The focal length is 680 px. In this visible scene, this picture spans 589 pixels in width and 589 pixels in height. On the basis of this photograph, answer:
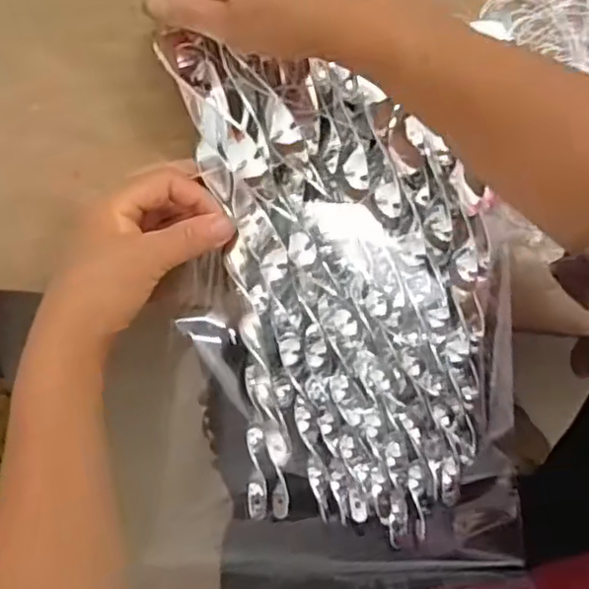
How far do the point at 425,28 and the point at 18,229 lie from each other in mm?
282

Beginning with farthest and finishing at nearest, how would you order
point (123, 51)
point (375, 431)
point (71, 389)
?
point (123, 51) > point (375, 431) > point (71, 389)

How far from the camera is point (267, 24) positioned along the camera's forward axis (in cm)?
36.0

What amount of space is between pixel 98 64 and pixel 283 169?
159mm

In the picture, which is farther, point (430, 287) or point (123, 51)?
point (123, 51)

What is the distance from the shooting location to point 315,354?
0.403m

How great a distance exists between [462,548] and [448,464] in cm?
5.0

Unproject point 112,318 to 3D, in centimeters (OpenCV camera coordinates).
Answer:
(-9.8, 1.2, 36.4)

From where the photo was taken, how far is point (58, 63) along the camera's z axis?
0.459 m

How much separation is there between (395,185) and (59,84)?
23.9 centimetres

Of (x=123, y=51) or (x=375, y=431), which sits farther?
(x=123, y=51)

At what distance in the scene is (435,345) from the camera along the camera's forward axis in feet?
1.311

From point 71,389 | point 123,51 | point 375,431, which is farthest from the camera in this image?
point 123,51

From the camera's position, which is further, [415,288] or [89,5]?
[89,5]

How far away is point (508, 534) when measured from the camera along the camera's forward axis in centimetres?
39.1

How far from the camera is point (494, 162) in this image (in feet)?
1.071

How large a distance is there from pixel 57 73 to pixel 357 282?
0.827 feet

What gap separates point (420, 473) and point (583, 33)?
0.313m

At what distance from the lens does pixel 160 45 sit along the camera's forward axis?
1.333 feet

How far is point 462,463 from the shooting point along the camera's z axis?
15.64 inches

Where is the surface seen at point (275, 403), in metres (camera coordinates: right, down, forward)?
(-0.011, 0.063, 0.396)

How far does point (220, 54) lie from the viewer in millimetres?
407

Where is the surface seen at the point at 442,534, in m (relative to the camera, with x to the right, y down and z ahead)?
(0.087, 0.142, 0.404)
